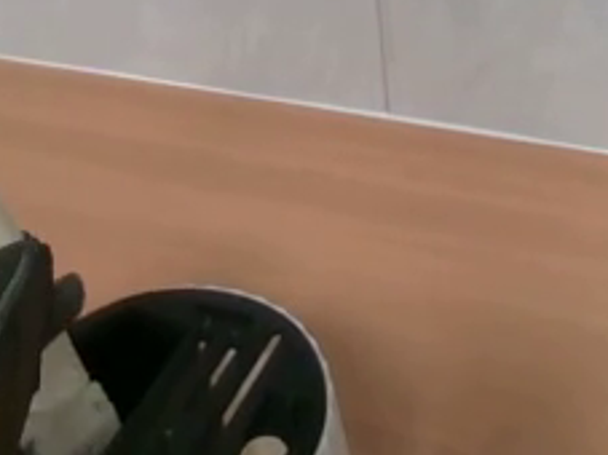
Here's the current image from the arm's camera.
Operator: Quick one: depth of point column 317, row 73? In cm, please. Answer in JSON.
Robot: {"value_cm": 79.4}
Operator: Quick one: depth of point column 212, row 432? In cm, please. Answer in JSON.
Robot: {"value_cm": 36.0}
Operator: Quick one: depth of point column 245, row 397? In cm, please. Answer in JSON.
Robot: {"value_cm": 37.5}
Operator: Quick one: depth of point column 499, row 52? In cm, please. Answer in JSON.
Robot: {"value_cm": 69.6}
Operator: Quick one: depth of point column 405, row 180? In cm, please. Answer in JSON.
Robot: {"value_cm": 73.7}
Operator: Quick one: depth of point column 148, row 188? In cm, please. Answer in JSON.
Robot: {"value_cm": 78.3}
